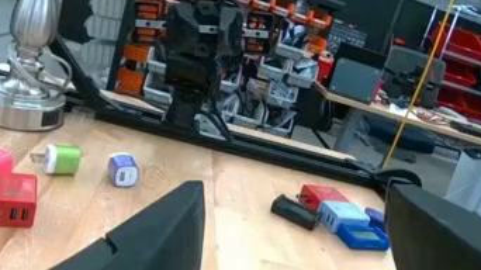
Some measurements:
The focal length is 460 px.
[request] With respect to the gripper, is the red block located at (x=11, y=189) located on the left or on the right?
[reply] Left
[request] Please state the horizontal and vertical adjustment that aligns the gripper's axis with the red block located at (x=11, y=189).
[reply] 22.0 centimetres left; 14.1 centimetres down
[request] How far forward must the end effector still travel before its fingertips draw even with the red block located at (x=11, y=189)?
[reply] Approximately 25.4 centimetres
